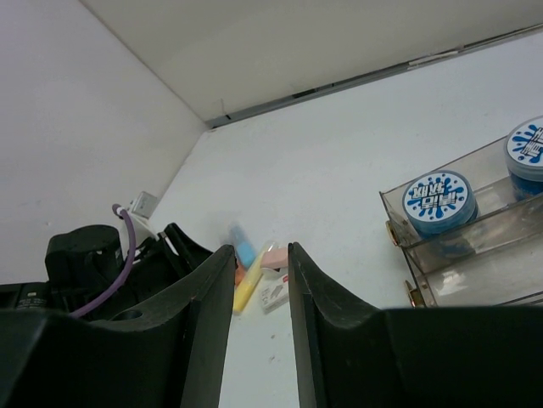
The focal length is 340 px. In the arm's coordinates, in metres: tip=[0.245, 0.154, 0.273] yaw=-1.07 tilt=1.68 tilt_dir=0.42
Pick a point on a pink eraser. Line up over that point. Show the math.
Pink eraser: at (276, 258)
Where the gripper would land: (435, 403)
Gap right in the image ≈ -0.134 m
Gap up in the image ≈ 0.193 m
Image right, in the arm's axes = (cos(yaw), sin(yaw)) = (cos(-1.07), sin(-1.07)) = (0.480, -0.877)
Image up, in the arm's axes = (-sin(yaw), cos(yaw)) = (0.877, 0.480)
Move = gap right * image right + gap up * image up = -0.134 * (0.480, -0.877) + 0.193 * (0.877, 0.480) = (0.105, 0.210) m
New position = tip + move = (0.245, 0.154) + (0.105, 0.210) = (0.350, 0.364) m
Length of the move = sqrt(0.105^2 + 0.210^2) = 0.235 m
Lined up already (within 0.02 m)? 0.235 >= 0.02, so no
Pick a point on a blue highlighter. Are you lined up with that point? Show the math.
Blue highlighter: at (246, 252)
Where the gripper would land: (435, 403)
Gap right in the image ≈ -0.204 m
Gap up in the image ≈ 0.250 m
Image right, in the arm's axes = (cos(yaw), sin(yaw)) = (cos(-1.07), sin(-1.07)) = (0.480, -0.877)
Image up, in the arm's axes = (-sin(yaw), cos(yaw)) = (0.877, 0.480)
Move = gap right * image right + gap up * image up = -0.204 * (0.480, -0.877) + 0.250 * (0.877, 0.480) = (0.121, 0.299) m
New position = tip + move = (0.245, 0.154) + (0.121, 0.299) = (0.366, 0.453) m
Length of the move = sqrt(0.121^2 + 0.299^2) = 0.323 m
Lined up (within 0.02 m)? 0.323 >= 0.02, so no
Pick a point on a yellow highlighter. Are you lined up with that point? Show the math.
Yellow highlighter: at (246, 288)
Where the gripper would land: (435, 403)
Gap right in the image ≈ -0.203 m
Gap up in the image ≈ 0.185 m
Image right, in the arm's axes = (cos(yaw), sin(yaw)) = (cos(-1.07), sin(-1.07)) = (0.480, -0.877)
Image up, in the arm's axes = (-sin(yaw), cos(yaw)) = (0.877, 0.480)
Move = gap right * image right + gap up * image up = -0.203 * (0.480, -0.877) + 0.185 * (0.877, 0.480) = (0.065, 0.267) m
New position = tip + move = (0.245, 0.154) + (0.065, 0.267) = (0.310, 0.421) m
Length of the move = sqrt(0.065^2 + 0.267^2) = 0.275 m
Lined up (within 0.02 m)? 0.275 >= 0.02, so no
